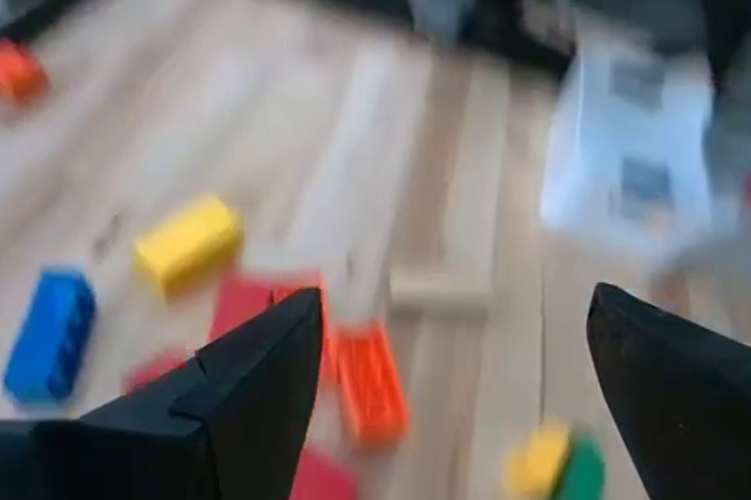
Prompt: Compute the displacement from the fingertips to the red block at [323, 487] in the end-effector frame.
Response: left by 5.0 centimetres, down by 15.5 centimetres and forward by 10.4 centimetres

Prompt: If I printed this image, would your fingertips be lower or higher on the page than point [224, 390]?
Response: higher

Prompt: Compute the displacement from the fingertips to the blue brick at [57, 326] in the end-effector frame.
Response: left by 18.6 centimetres, down by 8.7 centimetres and forward by 13.9 centimetres

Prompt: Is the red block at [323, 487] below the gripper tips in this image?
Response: yes

